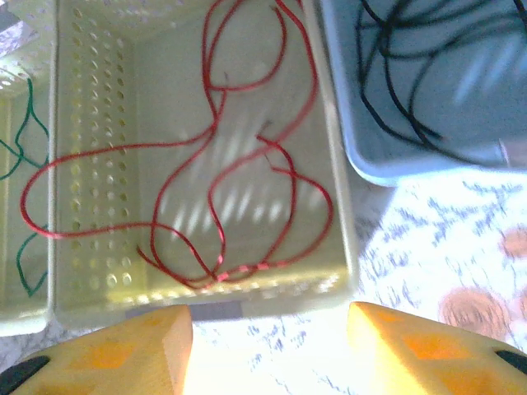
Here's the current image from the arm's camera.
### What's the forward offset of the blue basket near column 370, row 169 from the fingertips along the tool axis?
About 3.1 inches.

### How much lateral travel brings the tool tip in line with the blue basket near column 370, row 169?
2.0 inches to the right.

